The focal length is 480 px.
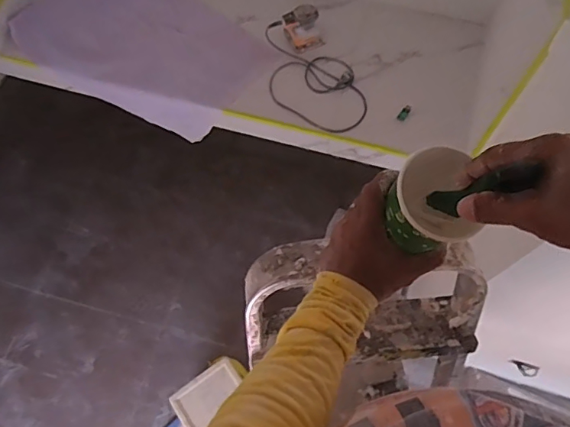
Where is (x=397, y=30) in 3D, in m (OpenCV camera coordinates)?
(0.425, -0.691, 1.793)

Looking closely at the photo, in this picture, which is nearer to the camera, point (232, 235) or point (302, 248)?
point (302, 248)

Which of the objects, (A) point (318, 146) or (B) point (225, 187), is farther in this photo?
(B) point (225, 187)

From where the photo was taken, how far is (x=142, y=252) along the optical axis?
7.953ft

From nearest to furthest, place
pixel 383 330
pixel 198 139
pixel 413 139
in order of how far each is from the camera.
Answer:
1. pixel 383 330
2. pixel 413 139
3. pixel 198 139

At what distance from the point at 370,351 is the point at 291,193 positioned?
1.792 meters

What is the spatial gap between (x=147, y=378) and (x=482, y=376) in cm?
149.4

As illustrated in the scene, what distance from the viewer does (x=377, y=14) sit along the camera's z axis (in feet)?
5.862

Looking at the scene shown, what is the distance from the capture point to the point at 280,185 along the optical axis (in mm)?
2427

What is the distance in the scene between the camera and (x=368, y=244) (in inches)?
18.24

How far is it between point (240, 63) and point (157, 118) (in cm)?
39.2

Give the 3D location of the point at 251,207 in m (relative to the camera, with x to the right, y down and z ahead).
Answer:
(-0.170, -0.032, 2.455)

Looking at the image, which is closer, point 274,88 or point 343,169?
point 274,88

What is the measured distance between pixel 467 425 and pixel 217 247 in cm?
223.5

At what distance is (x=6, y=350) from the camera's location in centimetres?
229.8

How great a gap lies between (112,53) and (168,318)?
1.219 metres

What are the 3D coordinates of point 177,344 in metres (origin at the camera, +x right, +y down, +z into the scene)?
(-0.509, 0.623, 2.282)

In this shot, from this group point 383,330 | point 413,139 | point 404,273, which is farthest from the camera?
point 413,139

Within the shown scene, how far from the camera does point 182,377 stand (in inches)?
88.43

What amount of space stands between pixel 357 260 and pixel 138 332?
2.018 metres

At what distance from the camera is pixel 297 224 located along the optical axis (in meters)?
2.426

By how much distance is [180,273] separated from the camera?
2.424 metres

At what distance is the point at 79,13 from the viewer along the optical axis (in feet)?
6.329
